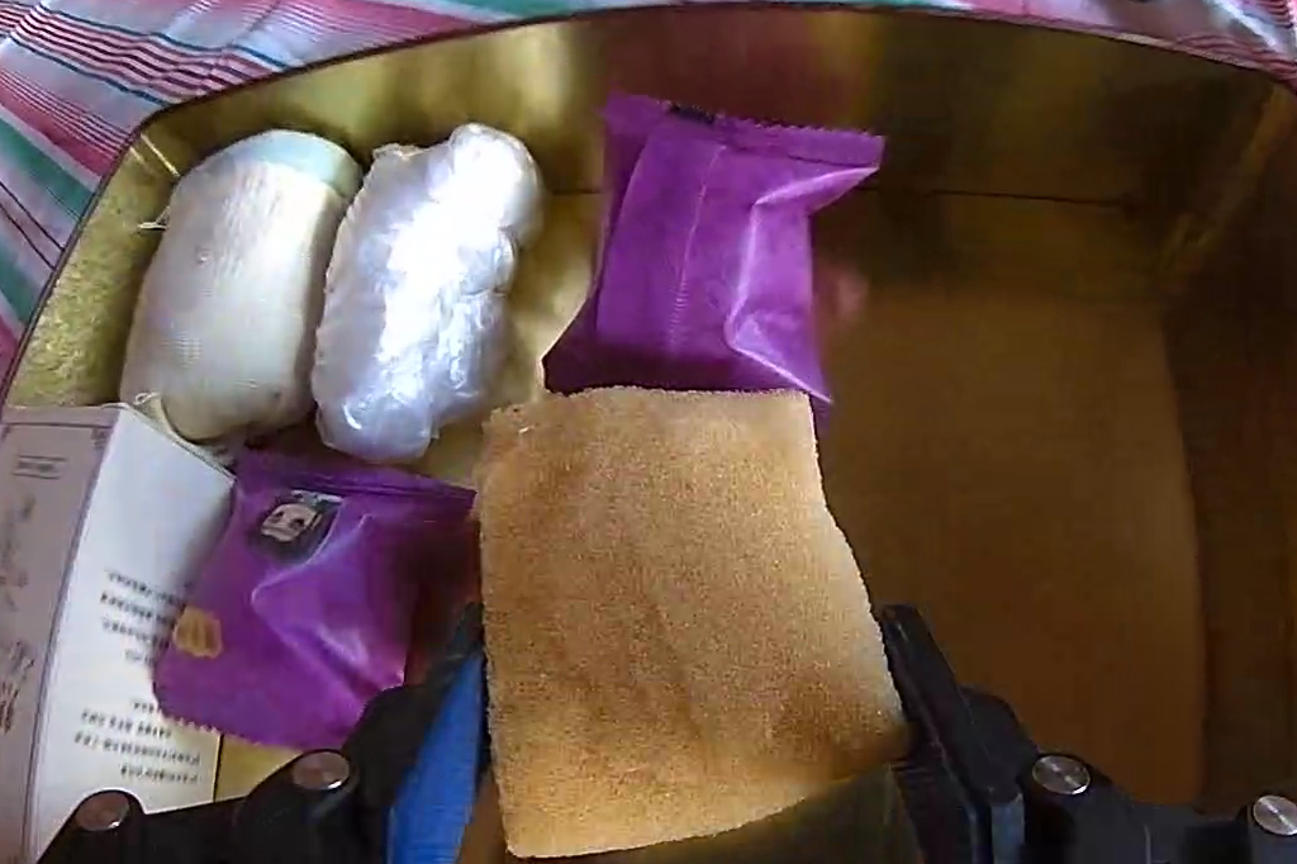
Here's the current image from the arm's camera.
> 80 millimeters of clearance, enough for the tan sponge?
yes
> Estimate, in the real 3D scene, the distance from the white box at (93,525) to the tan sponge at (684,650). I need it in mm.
105 millimeters
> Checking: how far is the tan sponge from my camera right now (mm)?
100 millimeters
